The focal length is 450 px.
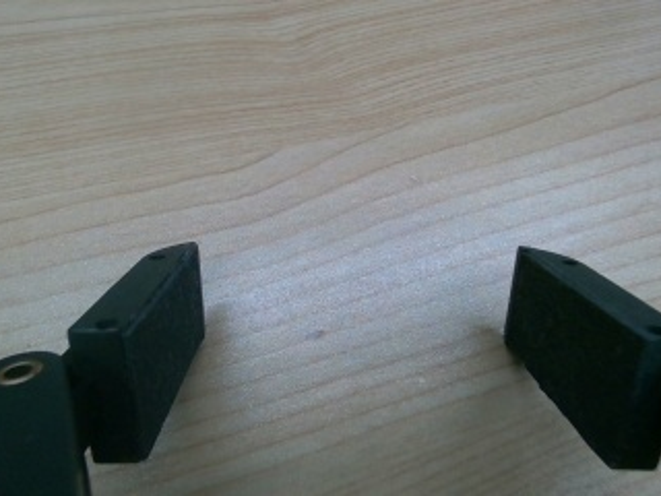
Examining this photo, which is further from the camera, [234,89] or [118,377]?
[234,89]

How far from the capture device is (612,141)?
14.3cm

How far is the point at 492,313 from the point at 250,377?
6.3cm

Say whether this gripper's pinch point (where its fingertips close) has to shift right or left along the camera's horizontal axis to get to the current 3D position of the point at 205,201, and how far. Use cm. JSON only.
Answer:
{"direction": "left", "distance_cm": 4.1}

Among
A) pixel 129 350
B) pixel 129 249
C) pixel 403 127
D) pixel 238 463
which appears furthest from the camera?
pixel 403 127

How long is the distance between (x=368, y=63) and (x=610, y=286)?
109 millimetres

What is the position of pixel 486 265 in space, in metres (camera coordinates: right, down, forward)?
(0.042, 0.005, 0.122)

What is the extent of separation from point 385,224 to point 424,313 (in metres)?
0.03

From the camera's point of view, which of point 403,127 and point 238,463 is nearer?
point 238,463

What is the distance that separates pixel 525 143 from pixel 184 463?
13.0 cm

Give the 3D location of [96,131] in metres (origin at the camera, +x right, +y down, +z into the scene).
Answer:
(-0.073, -0.036, 0.135)

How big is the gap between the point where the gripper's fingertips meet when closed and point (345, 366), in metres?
0.02

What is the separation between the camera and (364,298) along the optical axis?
11.6cm

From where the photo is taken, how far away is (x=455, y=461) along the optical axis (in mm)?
100

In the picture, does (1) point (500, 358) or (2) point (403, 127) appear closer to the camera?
(1) point (500, 358)

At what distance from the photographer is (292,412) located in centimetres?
10.3

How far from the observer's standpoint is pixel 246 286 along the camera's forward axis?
115 mm

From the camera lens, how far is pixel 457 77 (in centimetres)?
15.3

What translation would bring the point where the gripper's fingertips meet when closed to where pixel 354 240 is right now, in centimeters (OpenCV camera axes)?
(0.1, -0.8, 1.0)

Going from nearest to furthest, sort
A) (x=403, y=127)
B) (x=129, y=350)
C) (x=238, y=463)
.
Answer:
(x=129, y=350) < (x=238, y=463) < (x=403, y=127)

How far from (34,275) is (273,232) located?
64 millimetres

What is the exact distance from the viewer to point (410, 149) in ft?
0.45

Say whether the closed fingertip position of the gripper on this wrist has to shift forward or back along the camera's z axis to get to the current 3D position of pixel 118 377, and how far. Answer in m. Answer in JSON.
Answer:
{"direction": "back", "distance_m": 0.052}

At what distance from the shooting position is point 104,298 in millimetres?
68

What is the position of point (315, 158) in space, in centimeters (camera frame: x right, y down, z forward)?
(-0.5, -2.7, 13.4)

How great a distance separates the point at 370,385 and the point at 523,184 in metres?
0.07

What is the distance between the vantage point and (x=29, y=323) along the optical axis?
108 mm
